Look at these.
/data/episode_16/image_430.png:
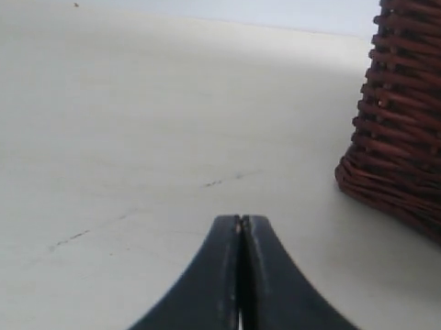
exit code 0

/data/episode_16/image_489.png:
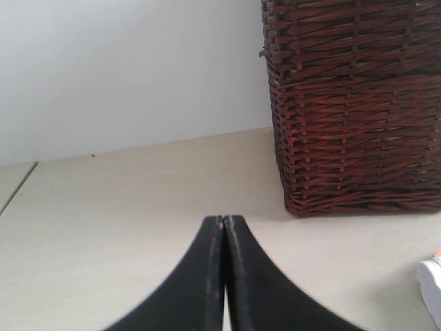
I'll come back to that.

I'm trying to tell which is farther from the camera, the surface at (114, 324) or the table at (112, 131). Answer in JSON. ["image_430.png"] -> {"result": "table at (112, 131)"}
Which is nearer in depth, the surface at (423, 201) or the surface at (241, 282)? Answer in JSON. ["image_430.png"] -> {"result": "surface at (241, 282)"}
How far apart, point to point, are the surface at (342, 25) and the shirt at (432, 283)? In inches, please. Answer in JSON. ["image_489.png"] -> {"result_in": 10.4}
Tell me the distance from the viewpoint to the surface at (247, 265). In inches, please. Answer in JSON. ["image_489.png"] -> {"result_in": 3.2}
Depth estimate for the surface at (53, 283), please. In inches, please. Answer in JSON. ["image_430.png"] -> {"result_in": 10.3}
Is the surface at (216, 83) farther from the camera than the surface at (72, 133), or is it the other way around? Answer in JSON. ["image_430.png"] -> {"result": "surface at (216, 83)"}
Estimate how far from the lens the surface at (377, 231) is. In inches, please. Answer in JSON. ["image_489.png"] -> {"result_in": 17.3}
